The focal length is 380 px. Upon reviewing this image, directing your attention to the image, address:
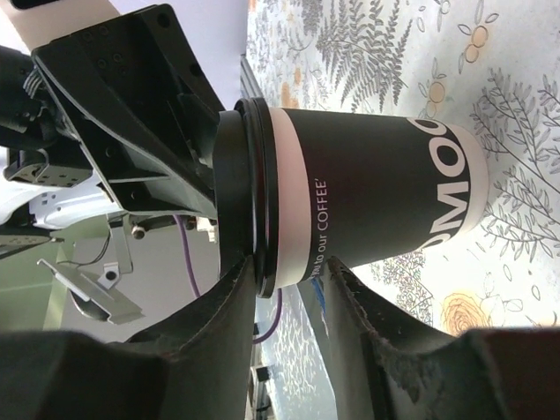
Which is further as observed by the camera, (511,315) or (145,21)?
(145,21)

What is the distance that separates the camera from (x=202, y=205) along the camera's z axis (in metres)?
0.20

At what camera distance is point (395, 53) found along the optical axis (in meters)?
0.24

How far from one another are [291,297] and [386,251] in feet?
1.28

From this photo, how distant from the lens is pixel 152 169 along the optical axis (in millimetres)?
217

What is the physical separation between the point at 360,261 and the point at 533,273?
0.07 m

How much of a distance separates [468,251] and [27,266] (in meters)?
3.76

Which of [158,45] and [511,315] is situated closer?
[511,315]

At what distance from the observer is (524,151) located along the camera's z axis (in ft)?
0.51

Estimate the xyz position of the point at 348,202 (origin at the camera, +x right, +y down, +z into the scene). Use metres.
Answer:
(0.027, -0.003, 0.150)

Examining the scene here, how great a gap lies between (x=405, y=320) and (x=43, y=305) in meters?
4.16

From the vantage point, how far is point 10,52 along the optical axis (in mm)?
255

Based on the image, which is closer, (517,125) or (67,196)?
(517,125)

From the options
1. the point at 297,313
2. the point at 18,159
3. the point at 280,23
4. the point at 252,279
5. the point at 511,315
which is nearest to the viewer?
the point at 252,279

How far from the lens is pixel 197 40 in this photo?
2.295 ft

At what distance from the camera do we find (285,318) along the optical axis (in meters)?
0.60

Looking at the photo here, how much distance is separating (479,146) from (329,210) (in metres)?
0.09

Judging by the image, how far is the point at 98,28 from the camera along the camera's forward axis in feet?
0.67

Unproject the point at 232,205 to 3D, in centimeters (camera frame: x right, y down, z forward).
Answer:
(-1.8, -0.2, 14.5)

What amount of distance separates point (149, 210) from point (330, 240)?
128 mm

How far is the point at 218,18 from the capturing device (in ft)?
2.23

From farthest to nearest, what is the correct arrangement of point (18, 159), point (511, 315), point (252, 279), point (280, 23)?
point (280, 23), point (18, 159), point (511, 315), point (252, 279)

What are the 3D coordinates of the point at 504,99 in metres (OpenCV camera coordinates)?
(0.098, -0.048, 0.162)
